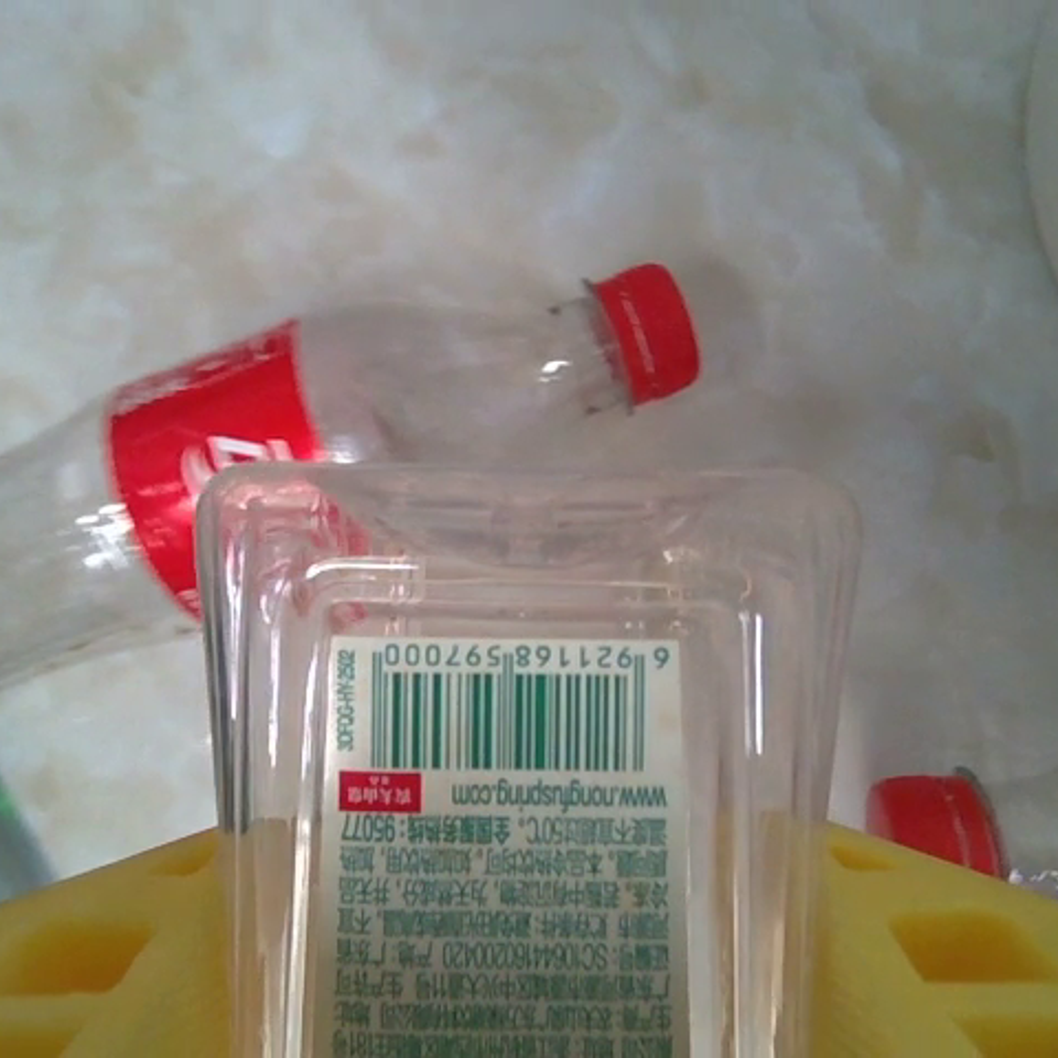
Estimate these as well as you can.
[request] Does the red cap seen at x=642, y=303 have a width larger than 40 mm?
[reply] Nope.
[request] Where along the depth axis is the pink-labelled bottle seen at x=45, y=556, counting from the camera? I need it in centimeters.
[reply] Approx. 19.8 cm.
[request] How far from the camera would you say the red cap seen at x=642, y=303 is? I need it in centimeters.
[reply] Approx. 18.8 cm.
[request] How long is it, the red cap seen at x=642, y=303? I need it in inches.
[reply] Approx. 1.1 in.
